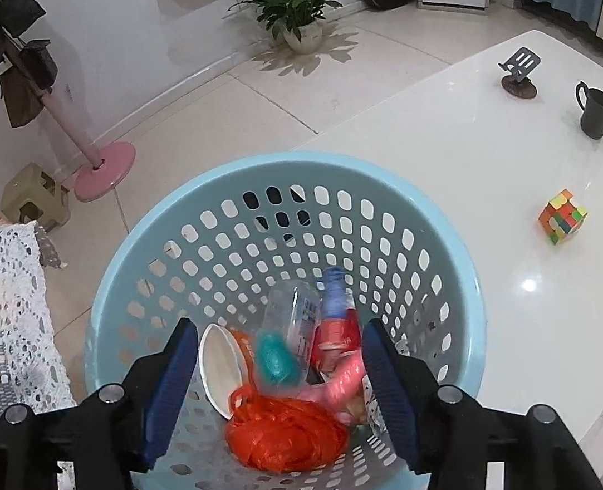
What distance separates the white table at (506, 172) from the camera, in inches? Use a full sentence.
From the lens, the white table at (506, 172) is about 20.4 inches away.

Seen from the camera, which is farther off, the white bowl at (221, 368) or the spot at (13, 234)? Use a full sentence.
Depth comparison of the white bowl at (221, 368) and the spot at (13, 234): the farther is the white bowl at (221, 368).

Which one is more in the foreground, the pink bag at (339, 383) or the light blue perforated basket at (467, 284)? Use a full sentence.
Of the light blue perforated basket at (467, 284) and the pink bag at (339, 383), the one nearer the lens is the light blue perforated basket.

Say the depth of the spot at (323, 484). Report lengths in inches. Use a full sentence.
The estimated depth of the spot at (323, 484) from the camera is 7.5 inches.

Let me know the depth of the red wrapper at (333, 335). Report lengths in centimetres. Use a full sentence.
Measured from the camera, the red wrapper at (333, 335) is 29.8 centimetres away.

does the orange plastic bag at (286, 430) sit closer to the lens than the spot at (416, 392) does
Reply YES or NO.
NO

